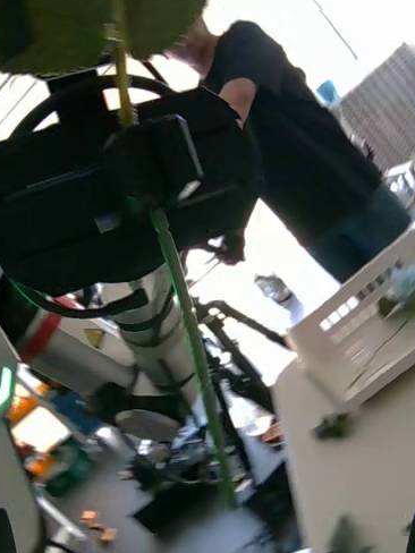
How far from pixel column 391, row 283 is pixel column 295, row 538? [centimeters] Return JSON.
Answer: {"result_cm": 125.7}
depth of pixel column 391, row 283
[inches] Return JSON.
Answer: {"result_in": 37.5}
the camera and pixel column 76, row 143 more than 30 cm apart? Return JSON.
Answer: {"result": false}
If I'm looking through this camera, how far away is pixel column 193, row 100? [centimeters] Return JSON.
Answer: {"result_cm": 19.9}
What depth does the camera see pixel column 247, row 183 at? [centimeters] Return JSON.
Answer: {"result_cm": 20.3}
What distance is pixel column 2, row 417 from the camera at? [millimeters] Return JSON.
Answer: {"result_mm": 311}
